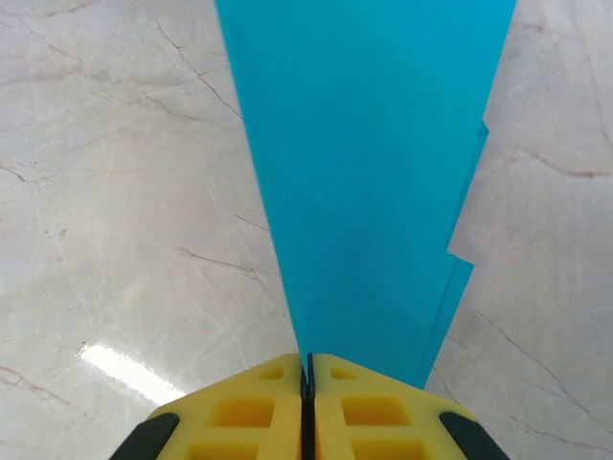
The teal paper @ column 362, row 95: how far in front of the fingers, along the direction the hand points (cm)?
7.1 centimeters
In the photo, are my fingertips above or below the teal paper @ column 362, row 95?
below
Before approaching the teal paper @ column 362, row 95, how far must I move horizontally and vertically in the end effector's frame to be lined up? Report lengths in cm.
1.9 centimeters right, 5.7 centimeters up
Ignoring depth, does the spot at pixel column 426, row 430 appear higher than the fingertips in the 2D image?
no
